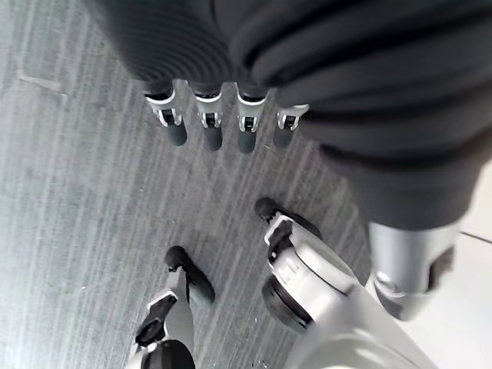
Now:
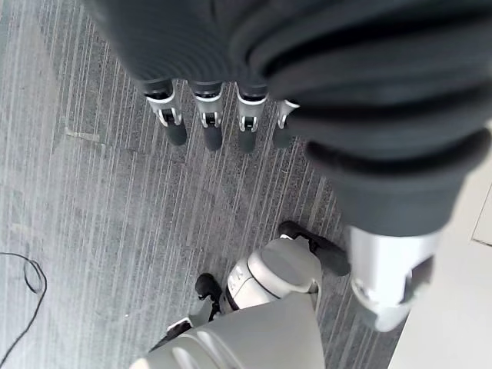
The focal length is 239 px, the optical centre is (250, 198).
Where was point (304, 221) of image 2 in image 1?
[281, 199]
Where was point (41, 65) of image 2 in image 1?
out of view
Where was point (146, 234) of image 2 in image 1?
[111, 202]
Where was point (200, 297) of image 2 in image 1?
[170, 269]
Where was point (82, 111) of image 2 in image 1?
[41, 52]
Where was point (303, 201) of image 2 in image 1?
[282, 179]
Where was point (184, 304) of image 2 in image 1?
[150, 277]
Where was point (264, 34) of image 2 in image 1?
on the gripper
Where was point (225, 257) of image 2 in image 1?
[198, 230]
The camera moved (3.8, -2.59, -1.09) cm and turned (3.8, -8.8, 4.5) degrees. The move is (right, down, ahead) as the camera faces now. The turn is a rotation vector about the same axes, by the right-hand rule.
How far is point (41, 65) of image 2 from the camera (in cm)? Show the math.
Match in image 1: out of view, so can't triangulate
Depth by eye ≈ 65.4 cm
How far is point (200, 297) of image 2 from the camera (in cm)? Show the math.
Match in image 1: (170, 269)
Lens distortion: small
Without the rotation = (170, 269) rotated by (-3.8, 8.8, -4.5) degrees = (214, 288)
Disparity in x = 214 − 200 = 14 px
Pixels from centre = 214 − 250 = -36 px
Depth = (focal length × move right − pixels from centre × move ahead) / disparity = (239 × 3.8 − (-36) × (-1.09)) / 14 = (908.2 − 39.24) / 14 = 868.96 / 14 = 62.1 cm
